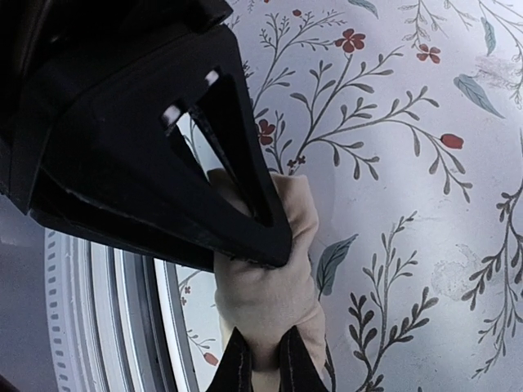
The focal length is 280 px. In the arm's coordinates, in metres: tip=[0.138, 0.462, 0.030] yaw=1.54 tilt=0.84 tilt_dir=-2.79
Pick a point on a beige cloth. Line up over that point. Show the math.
Beige cloth: pixel (260, 301)
Where the gripper would land: (266, 336)
Error right in the picture: about 0.003 m
Error up in the picture: about 0.014 m
Picture right, in the arm's axes = (cos(yaw), sin(yaw)) = (cos(1.54), sin(1.54)) = (0.031, 1.000)
Picture up, in the arm's axes = (-sin(yaw), cos(yaw)) = (-1.000, 0.031)
Move = error right * picture right + error up * picture up = 0.003 * (0.031, 1.000) + 0.014 * (-1.000, 0.031) = (-0.014, 0.003) m
New position = tip + move = (0.138, 0.462) + (-0.014, 0.003) = (0.124, 0.465) m
Distance to move = sqrt((-0.014)^2 + 0.003^2) = 0.014 m
Already lined up (within 0.02 m)? 0.014 < 0.02, so yes
